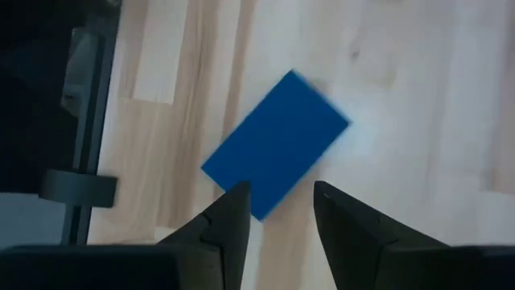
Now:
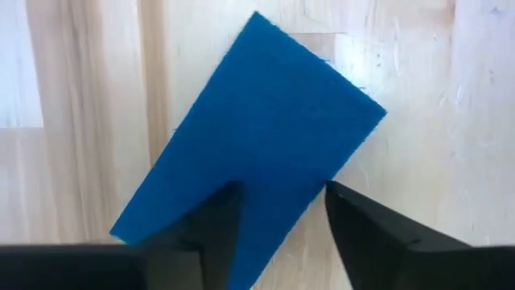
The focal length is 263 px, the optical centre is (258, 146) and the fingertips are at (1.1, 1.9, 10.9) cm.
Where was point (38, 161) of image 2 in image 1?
[164, 121]
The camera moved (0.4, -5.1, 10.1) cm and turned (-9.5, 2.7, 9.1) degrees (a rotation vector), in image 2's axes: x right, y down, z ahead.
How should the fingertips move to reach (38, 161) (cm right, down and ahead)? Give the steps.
In image 1: (164, 121)
Lens distortion: small
Corrected for the turn = (164, 121) rotated by (9.5, -2.7, -9.1) degrees = (141, 92)
Parallax in x = 141 - 38 = 103 px
Pixels from centre = 141 - 258 = -117 px
Depth = (focal length × move right - pixels from centre × move ahead) / parallax = (263 × 0.4 - (-117) × 10.1) / 103 = (105.2 - (-1181.7)) / 103 = 1286.9 / 103 = 12.5 cm
Right of the camera = (x - centre x) × depth / focal length = (38 - 258) × 12.5 / 263 = -10.5 cm
Down from the camera = (y - centre y) × depth / focal length = (161 - 146) × 12.5 / 263 = 0.7 cm
From the fingertips = (right, down, depth) - fingertips = (-10.5, 0.7, 12.5) - (1.1, 1.9, 10.9) = (-11.6, -1.2, 1.6) cm
Between the fingers? no
